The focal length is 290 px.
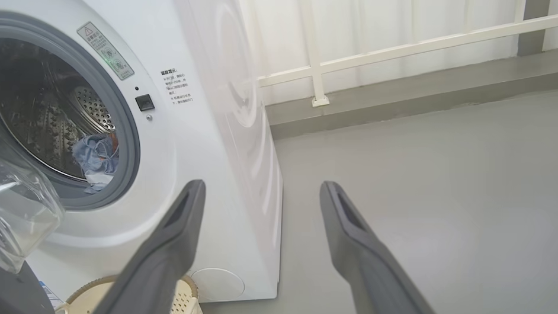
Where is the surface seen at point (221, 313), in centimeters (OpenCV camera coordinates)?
(-12.5, 33.9, 60.7)

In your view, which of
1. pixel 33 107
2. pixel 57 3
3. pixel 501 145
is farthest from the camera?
pixel 501 145

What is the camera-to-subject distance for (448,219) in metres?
0.725

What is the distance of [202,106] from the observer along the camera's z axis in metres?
0.387

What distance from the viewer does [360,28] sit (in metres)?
1.284

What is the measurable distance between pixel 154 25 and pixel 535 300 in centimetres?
74.7

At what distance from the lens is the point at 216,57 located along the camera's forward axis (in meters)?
0.454

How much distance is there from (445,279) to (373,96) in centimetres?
87.7

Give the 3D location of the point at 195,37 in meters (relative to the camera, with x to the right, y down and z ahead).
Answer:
(-0.108, -0.153, 0.368)

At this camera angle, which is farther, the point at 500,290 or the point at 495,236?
the point at 495,236

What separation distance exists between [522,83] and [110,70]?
1396 mm

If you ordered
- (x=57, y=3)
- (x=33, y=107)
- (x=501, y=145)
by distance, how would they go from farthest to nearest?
(x=501, y=145) > (x=33, y=107) > (x=57, y=3)

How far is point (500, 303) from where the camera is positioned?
1.736 feet

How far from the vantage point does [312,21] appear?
123.4 centimetres

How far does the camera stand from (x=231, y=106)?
0.494 metres

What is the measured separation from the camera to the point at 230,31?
1.893ft

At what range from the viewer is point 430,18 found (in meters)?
1.250

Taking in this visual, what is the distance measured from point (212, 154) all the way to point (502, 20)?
4.553 ft

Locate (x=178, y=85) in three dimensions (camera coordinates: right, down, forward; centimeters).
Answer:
(-13.3, -9.4, 37.3)

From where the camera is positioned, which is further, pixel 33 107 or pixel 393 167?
pixel 393 167

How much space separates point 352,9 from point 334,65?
0.761 ft

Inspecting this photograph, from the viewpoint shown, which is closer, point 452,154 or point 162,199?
point 162,199

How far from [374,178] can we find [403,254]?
301 millimetres
